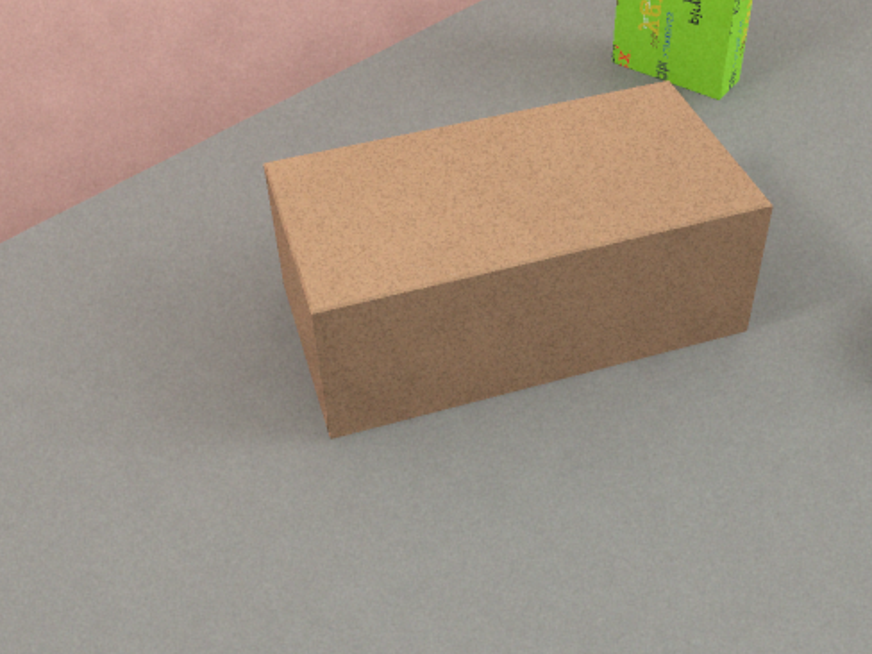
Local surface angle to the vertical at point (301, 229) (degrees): 90
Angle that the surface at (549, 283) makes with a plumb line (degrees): 0
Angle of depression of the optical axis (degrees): 45
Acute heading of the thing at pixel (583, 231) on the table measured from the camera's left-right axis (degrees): 17
